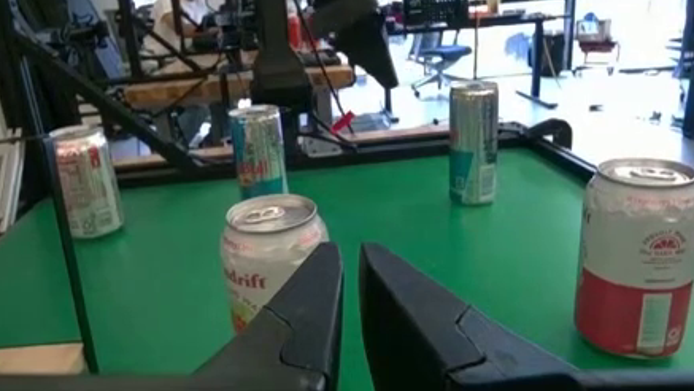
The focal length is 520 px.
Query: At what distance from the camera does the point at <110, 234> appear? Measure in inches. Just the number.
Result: 23.8
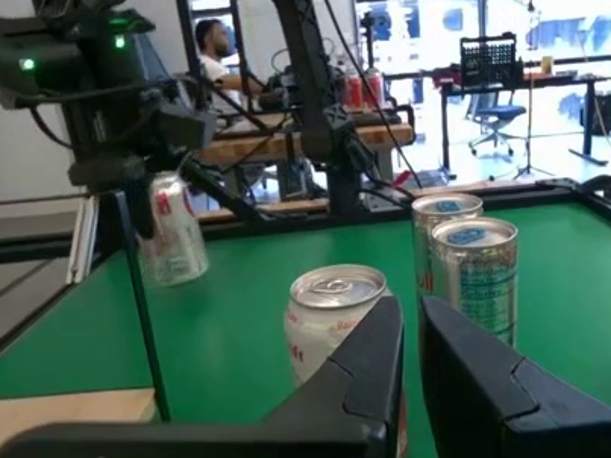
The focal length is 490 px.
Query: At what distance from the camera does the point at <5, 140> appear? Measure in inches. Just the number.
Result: 147.4
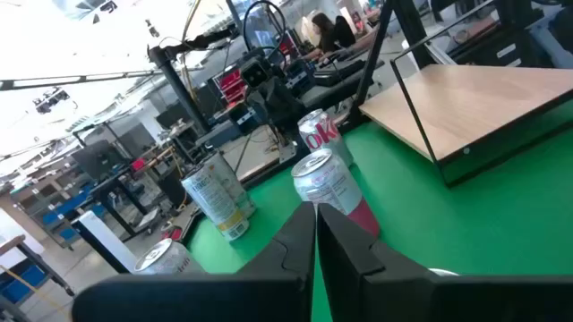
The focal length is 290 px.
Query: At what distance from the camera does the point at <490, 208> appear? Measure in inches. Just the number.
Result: 11.5
